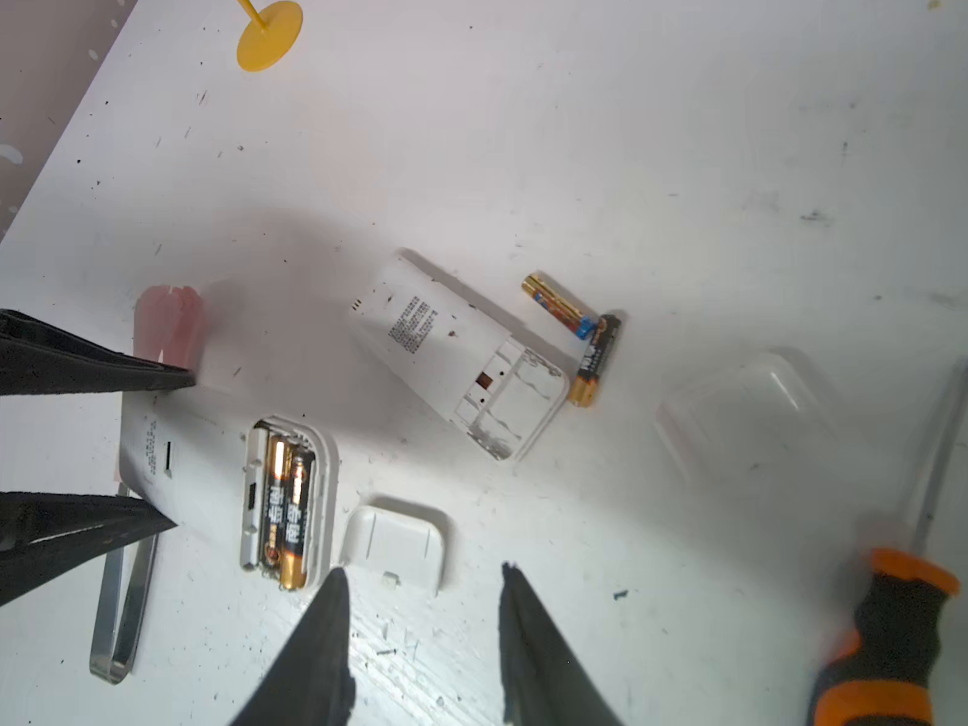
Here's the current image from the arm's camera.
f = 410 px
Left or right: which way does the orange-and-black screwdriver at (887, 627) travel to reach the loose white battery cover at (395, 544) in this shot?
Left.
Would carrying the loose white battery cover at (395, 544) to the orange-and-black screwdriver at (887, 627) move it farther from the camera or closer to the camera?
Closer.
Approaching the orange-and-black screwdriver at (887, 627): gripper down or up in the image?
Down.
